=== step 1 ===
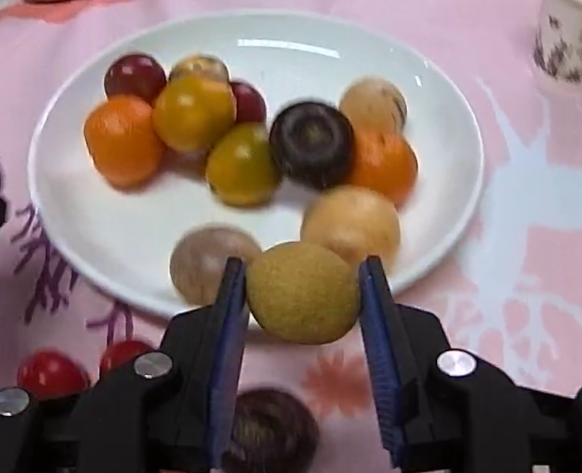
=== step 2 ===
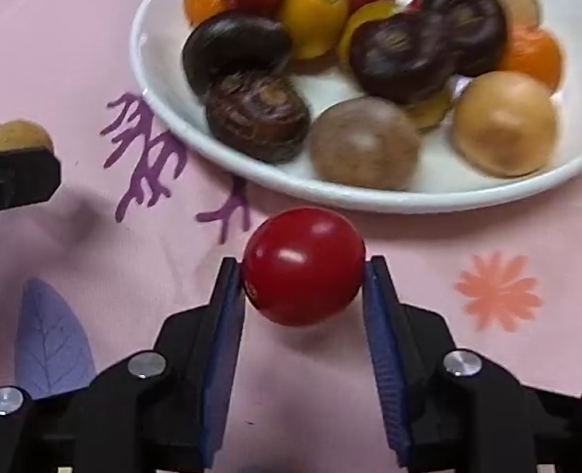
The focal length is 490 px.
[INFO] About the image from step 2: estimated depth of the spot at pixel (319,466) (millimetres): 138
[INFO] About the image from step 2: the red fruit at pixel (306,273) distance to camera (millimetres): 121
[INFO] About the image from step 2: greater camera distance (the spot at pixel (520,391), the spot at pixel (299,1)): spot at pixel (299,1)
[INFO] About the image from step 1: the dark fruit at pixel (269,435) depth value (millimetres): 171
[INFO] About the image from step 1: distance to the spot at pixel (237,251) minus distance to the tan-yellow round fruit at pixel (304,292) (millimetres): 82
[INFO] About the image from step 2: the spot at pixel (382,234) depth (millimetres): 182
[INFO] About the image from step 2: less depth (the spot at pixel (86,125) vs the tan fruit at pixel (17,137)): tan fruit at pixel (17,137)
